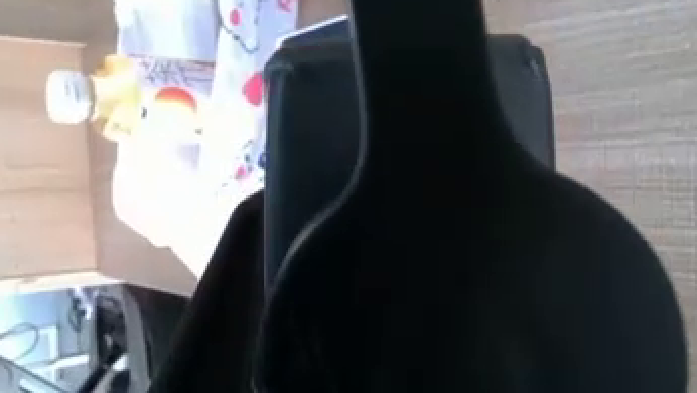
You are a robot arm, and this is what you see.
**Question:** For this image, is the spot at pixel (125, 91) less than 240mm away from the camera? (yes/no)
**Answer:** No.

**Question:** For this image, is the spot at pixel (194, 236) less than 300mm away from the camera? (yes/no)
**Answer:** No.

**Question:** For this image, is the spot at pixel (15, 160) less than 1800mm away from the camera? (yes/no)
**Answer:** Yes.

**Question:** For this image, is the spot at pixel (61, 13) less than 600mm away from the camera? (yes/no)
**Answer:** No.

